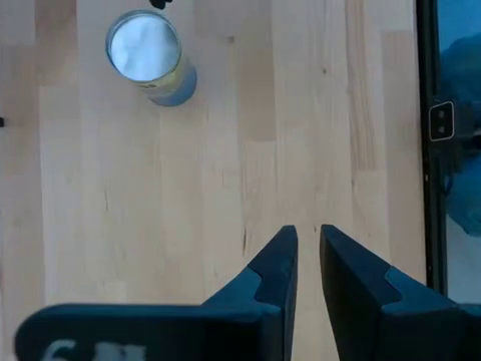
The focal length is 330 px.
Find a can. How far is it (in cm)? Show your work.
Pixel: (168, 89)
Edge pixels: (119, 18), (187, 99)
Span in pixels = √((187 - 119)² + (99 - 18)²) = 106 px
Physical span ≈ 10.5 cm
Distance = focal length × physical span / span in pixels = 330 × 10.5 / 106 = 32.7 cm
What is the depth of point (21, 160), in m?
0.380
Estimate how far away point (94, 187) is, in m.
0.387
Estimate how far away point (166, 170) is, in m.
0.394
